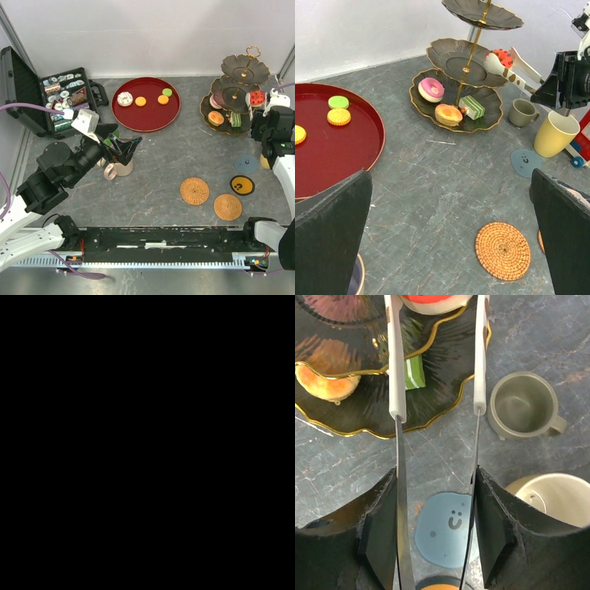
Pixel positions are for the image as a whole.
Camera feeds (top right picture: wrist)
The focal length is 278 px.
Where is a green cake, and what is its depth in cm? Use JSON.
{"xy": [472, 106], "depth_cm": 70.9}
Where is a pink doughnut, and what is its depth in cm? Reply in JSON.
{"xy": [431, 88], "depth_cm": 69.6}
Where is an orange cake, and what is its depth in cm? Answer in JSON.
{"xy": [448, 113], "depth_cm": 64.6}
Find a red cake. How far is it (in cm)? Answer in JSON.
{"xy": [501, 56], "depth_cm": 61.3}
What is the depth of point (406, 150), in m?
0.608
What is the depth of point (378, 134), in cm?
61.0
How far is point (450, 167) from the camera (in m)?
0.610
